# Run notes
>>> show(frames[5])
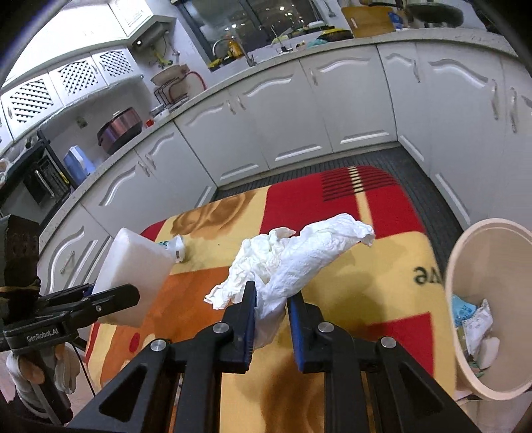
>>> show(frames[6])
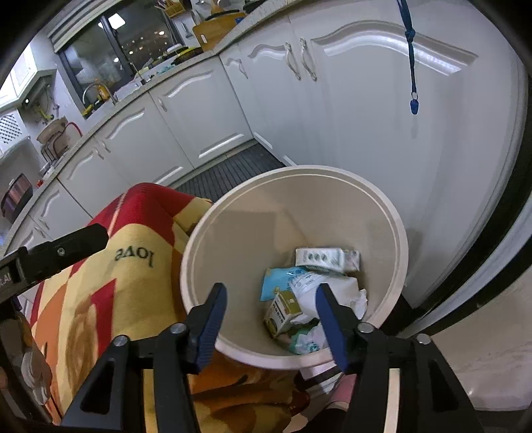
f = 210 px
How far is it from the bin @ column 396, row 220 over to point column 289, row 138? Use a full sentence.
The 3D distance between the bin @ column 396, row 220 and point column 289, row 138 comes to 64.6 centimetres.
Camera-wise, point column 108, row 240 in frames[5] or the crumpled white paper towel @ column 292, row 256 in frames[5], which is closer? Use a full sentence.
Of point column 108, row 240 in frames[5] and the crumpled white paper towel @ column 292, row 256 in frames[5], the camera is closer to the crumpled white paper towel @ column 292, row 256 in frames[5].
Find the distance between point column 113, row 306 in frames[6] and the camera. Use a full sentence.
In camera coordinates, point column 113, row 306 in frames[6] has a depth of 14.9 centimetres.
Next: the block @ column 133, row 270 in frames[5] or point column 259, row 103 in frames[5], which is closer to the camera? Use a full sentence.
Looking at the block @ column 133, row 270 in frames[5] and point column 259, row 103 in frames[5], the camera sits closer to the block @ column 133, row 270 in frames[5].
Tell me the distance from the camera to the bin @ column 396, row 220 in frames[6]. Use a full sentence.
The distance from the camera to the bin @ column 396, row 220 in frames[6] is 18.7 centimetres.
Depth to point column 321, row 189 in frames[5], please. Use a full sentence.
The photo places point column 321, row 189 in frames[5] at a depth of 27.0 centimetres.
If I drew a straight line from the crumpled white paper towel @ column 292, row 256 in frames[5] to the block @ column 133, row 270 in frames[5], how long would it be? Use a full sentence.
The real-world distance between the crumpled white paper towel @ column 292, row 256 in frames[5] and the block @ column 133, row 270 in frames[5] is approximately 12.6 centimetres.
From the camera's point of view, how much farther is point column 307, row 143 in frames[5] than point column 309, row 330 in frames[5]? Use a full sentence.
Subtracting the depth of point column 309, row 330 in frames[5] from that of point column 307, row 143 in frames[5] gives 113.4 centimetres.
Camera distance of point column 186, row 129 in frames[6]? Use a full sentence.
Point column 186, row 129 in frames[6] appears at a camera distance of 110.1 centimetres.
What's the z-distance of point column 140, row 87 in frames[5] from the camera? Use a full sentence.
From the lens, point column 140, row 87 in frames[5] is about 116.2 centimetres away.
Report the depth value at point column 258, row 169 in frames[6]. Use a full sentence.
The distance from the camera to point column 258, row 169 in frames[6] is 113.0 centimetres.
